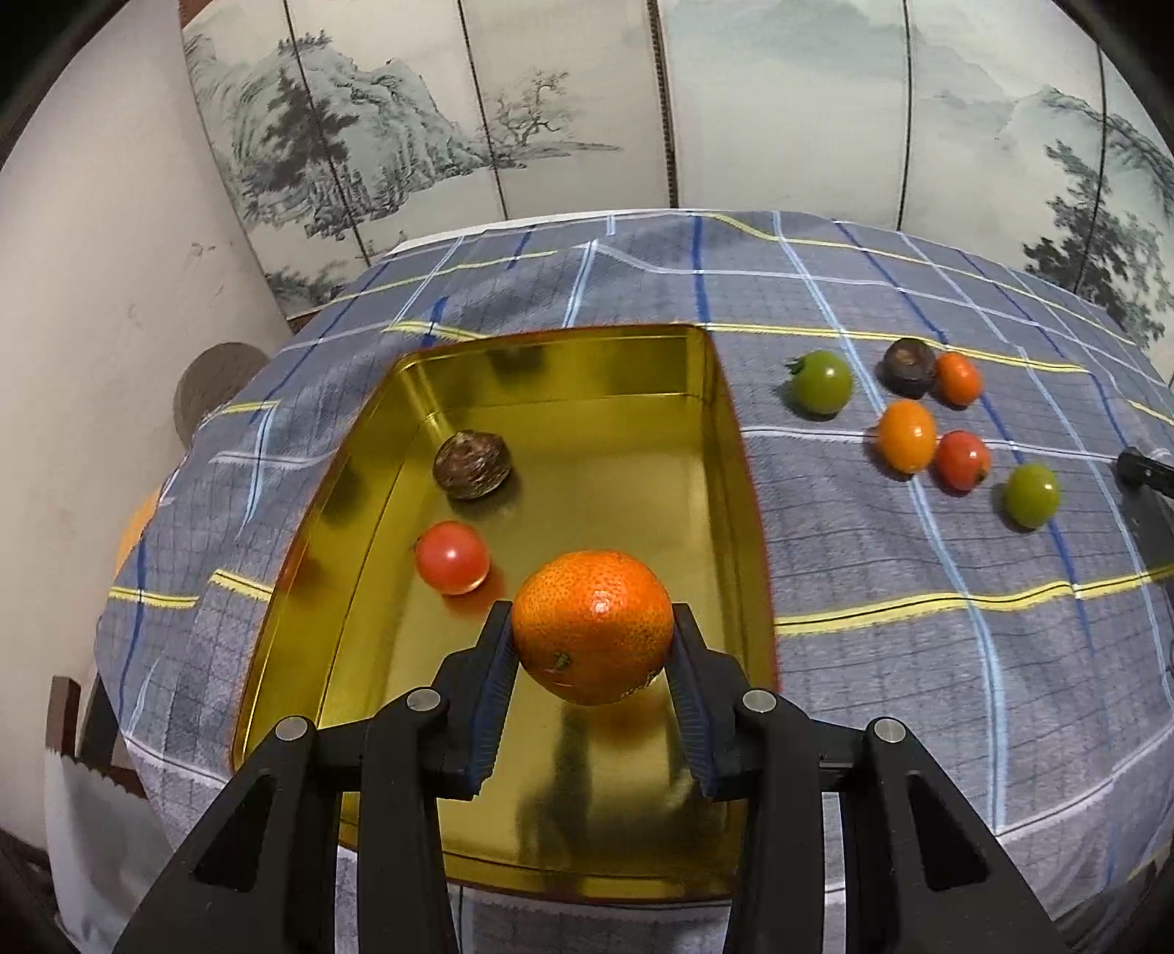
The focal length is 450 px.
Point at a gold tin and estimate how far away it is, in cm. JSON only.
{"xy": [558, 374], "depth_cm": 24.8}
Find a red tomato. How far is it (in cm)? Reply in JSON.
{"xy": [452, 555], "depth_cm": 17.4}
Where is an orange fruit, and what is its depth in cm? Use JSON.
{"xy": [908, 435], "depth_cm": 18.0}
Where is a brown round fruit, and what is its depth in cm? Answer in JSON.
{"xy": [469, 464], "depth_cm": 21.0}
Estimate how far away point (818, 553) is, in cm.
17.7
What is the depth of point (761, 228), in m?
0.42
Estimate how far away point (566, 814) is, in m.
0.13
